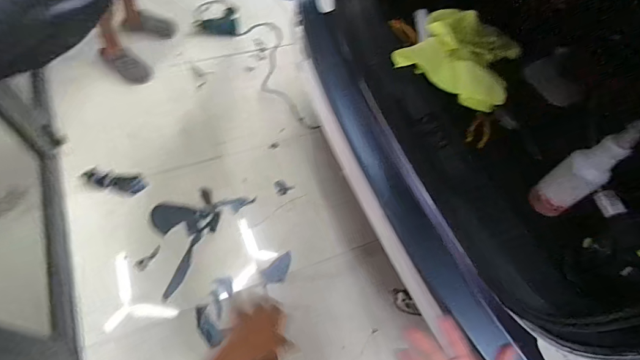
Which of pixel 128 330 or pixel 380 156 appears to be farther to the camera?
pixel 128 330

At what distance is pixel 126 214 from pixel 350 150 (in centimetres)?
97.9

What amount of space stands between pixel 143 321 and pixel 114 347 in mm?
110

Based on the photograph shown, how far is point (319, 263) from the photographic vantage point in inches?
56.15

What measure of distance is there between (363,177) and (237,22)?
1.65 meters

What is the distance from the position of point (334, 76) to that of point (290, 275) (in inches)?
29.97

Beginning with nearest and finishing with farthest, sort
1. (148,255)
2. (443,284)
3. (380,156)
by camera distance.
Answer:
(443,284)
(380,156)
(148,255)

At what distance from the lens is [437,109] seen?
944 millimetres

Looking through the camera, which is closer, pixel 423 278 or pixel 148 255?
pixel 423 278

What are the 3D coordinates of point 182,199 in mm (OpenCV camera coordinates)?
(-550, 81, 1572)

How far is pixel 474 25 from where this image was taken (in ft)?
3.51

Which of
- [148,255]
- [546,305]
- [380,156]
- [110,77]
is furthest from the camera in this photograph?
[110,77]

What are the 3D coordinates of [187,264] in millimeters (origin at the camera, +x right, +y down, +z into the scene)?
(-492, 322, 1448)

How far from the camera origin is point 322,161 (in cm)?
174.2

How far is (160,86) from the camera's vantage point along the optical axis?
1.92 meters

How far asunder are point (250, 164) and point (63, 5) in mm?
894

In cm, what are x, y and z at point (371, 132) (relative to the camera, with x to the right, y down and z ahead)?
(13.6, -12.1, 95.9)

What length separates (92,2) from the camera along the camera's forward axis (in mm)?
933

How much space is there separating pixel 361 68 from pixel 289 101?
2.833 ft

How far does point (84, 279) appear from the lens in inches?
53.59

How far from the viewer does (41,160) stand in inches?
59.27

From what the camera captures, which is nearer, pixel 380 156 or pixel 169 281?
pixel 380 156
